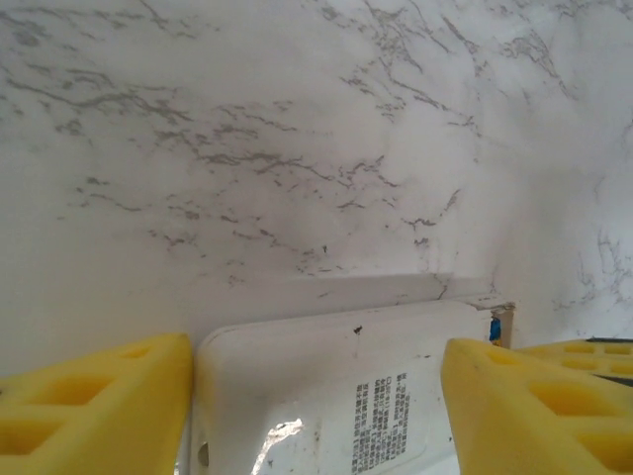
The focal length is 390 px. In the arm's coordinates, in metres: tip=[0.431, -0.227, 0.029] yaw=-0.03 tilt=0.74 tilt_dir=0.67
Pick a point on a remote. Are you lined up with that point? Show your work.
Remote: pixel (297, 391)
Spot straight below the gripper: (319, 356)
Error right in the picture ~ -0.007 m
Error up in the picture ~ -0.007 m
Picture right, in the arm's axes = (cos(yaw), sin(yaw)) = (cos(-0.03), sin(-0.03)) = (1.000, -0.030)
Picture up, in the arm's axes = (-sin(yaw), cos(yaw)) = (0.030, 1.000)
Move = error right * picture right + error up * picture up = -0.007 * (1.000, -0.030) + (-0.007) * (0.030, 1.000) = (-0.007, -0.007) m
New position = tip + move = (0.431, -0.227) + (-0.007, -0.007) = (0.424, -0.234) m
Distance to move = sqrt((-0.007)**2 + (-0.007)**2) = 0.010 m
Lined up (within 0.02 m)? 0.010 < 0.02, so yes
